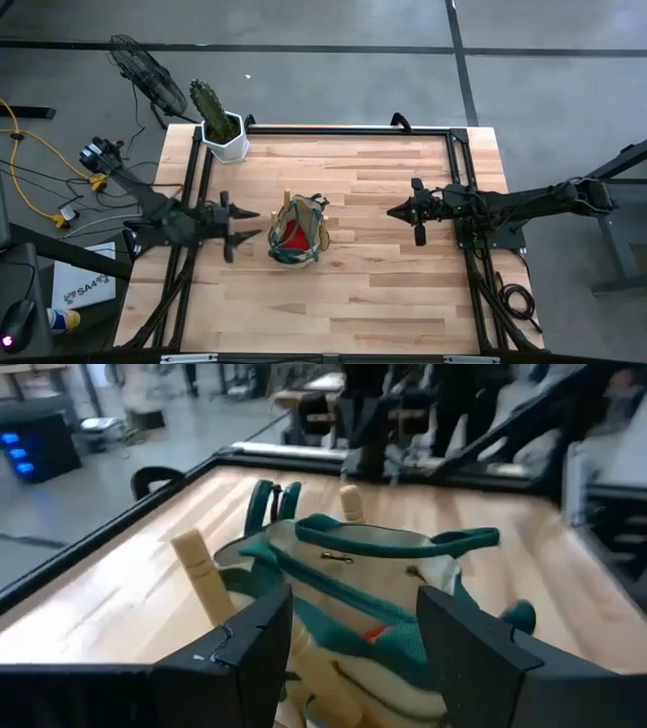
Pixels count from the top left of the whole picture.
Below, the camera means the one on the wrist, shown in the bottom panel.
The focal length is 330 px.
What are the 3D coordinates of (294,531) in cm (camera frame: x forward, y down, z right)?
(25.5, -1.4, -2.4)

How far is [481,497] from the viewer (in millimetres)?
670

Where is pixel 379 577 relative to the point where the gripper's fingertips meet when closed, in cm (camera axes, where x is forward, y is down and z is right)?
(13.7, 0.3, 3.1)

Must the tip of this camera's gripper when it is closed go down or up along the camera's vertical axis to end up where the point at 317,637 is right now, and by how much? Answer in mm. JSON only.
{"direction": "down", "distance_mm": 28}

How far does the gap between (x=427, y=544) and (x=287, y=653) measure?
7.02 inches

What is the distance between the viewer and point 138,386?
4.273m

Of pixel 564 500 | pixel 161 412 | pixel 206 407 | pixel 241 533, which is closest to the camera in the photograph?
pixel 241 533

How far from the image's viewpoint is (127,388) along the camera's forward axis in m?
4.168

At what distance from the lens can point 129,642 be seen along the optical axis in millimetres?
342

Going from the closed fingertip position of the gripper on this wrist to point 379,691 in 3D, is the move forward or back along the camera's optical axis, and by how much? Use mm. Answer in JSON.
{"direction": "forward", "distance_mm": 68}

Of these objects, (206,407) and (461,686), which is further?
(206,407)

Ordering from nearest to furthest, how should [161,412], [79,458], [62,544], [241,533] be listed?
1. [241,533]
2. [62,544]
3. [79,458]
4. [161,412]

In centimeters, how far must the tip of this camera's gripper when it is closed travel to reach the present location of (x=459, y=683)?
4.0

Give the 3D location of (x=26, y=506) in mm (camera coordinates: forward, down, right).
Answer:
(2488, -329, -2296)

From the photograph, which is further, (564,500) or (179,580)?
(564,500)

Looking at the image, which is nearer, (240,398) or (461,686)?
(461,686)

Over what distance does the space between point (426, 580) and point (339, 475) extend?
1.749 feet

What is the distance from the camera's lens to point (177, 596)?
40.2 cm

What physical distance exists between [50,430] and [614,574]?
3943mm

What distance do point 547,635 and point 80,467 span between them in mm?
4016

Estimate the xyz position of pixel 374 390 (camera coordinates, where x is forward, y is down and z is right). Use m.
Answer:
(0.458, -0.222, 0.069)

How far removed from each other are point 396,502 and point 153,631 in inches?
18.60

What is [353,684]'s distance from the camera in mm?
182

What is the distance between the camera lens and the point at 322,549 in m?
0.249

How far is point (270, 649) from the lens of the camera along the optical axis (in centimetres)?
7.9

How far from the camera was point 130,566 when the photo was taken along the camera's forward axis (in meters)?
0.451

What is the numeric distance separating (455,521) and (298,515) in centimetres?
27.9
